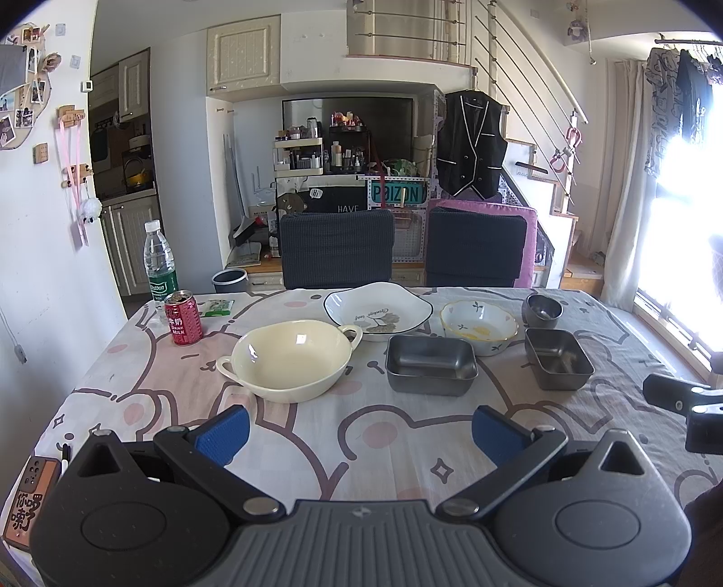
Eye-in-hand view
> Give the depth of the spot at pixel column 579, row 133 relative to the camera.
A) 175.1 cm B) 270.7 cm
A
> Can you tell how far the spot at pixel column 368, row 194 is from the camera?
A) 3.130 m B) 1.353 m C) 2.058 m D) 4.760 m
C
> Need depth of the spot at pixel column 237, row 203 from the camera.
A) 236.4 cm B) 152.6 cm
A
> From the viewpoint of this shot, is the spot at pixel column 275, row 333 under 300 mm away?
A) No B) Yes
A
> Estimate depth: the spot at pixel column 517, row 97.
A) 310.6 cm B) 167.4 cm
B
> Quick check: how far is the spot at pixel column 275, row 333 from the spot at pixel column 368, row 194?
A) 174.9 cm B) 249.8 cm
A
